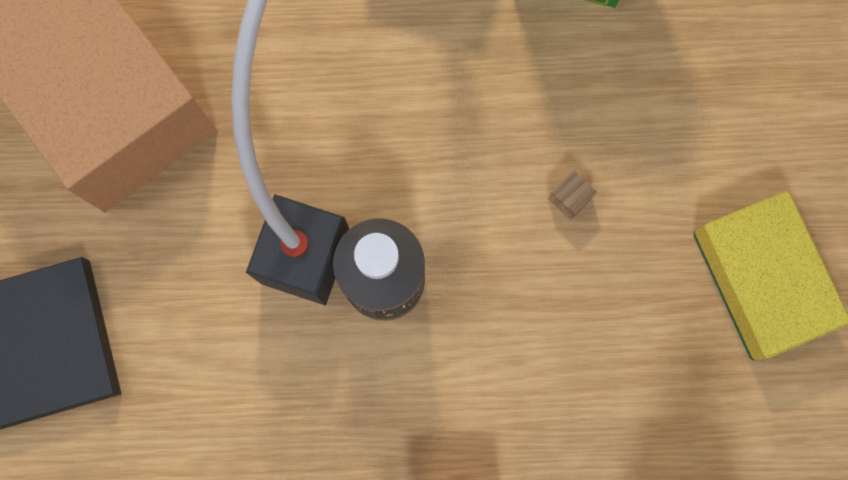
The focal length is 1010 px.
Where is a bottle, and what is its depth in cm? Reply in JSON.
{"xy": [380, 268], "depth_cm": 68.6}
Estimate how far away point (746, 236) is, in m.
0.788
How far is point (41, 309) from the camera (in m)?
0.797
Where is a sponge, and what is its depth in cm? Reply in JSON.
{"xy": [771, 277], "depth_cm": 78.3}
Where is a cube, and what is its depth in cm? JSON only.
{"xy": [572, 195], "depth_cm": 80.7}
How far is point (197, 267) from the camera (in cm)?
82.4
